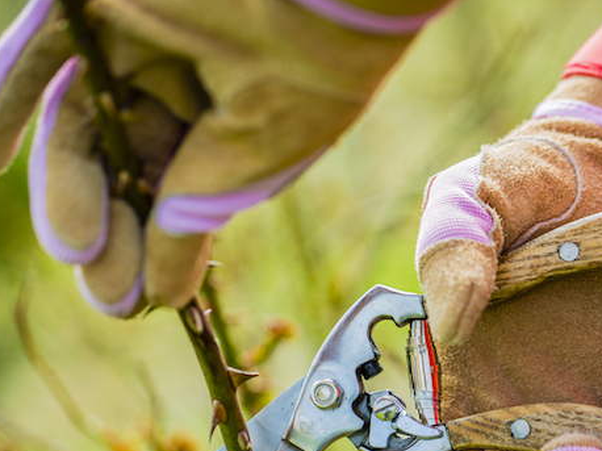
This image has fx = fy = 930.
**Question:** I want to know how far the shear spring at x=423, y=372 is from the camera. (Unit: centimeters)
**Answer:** About 28.5 cm.

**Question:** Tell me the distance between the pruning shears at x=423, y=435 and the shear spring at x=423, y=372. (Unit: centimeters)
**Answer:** Somewhere around 1.9 cm.

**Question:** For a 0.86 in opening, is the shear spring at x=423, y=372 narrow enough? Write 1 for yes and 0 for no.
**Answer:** 1

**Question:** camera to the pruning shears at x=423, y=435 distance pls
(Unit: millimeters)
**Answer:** It's roughly 280 mm from the lens.

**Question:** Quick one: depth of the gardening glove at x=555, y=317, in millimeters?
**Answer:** It's about 281 mm away.

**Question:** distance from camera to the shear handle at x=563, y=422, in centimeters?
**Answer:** I'd estimate 27.0 cm.

